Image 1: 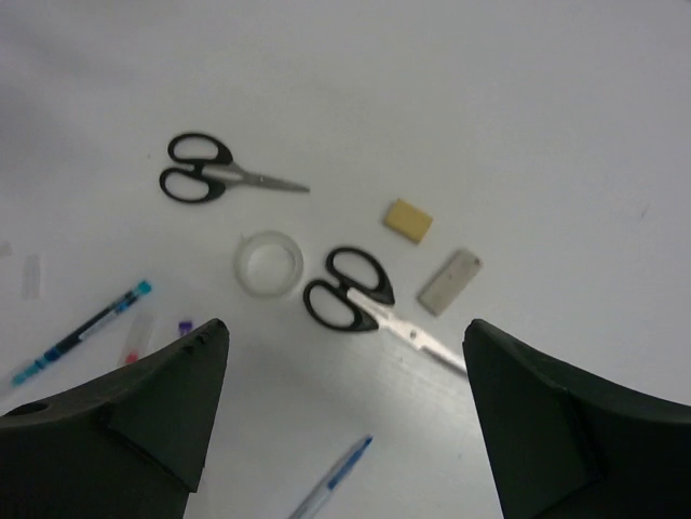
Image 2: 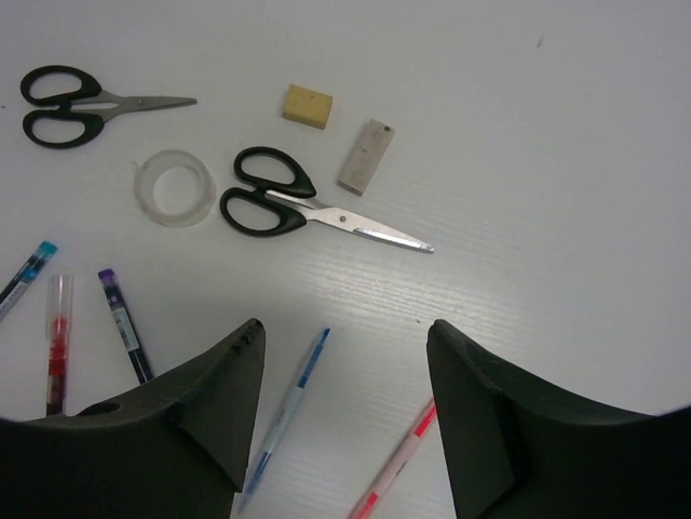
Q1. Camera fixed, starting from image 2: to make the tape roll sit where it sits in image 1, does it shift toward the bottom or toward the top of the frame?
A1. toward the bottom

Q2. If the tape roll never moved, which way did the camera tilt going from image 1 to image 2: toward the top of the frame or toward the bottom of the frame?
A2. toward the bottom of the frame

